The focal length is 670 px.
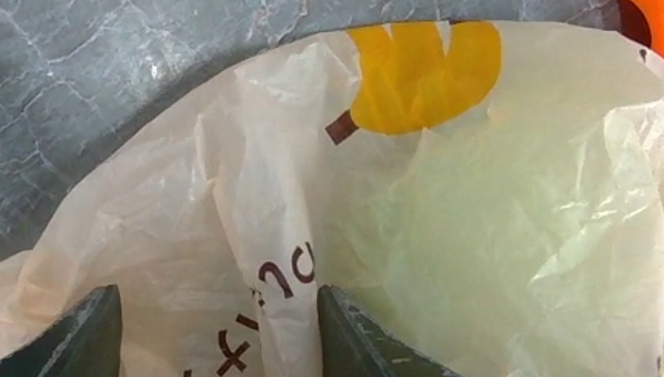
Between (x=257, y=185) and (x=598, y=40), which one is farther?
(x=598, y=40)

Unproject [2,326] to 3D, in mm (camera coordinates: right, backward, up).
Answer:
(-71, -134, -30)

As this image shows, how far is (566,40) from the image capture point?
16.4 centimetres

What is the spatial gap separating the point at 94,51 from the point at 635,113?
0.373 ft

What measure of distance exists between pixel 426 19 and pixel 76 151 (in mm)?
100

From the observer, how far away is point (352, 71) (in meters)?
0.158

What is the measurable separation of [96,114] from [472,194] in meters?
0.084

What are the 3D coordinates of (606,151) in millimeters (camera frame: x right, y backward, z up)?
(53, -141, 7)

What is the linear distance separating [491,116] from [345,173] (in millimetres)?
33

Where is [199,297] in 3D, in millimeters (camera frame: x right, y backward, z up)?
(-29, -141, -24)

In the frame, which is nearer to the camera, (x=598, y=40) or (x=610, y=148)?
(x=610, y=148)

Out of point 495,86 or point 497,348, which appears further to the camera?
point 495,86

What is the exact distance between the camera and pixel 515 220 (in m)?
0.139

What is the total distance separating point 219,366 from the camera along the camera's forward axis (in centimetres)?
13.9

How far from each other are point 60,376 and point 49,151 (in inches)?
2.77

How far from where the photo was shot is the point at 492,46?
0.161 meters

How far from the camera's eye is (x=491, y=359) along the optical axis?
0.439ft

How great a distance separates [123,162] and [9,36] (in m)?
0.036

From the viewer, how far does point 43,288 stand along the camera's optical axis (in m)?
0.132

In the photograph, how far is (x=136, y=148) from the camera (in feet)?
0.461

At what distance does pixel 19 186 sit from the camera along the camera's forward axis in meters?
0.142
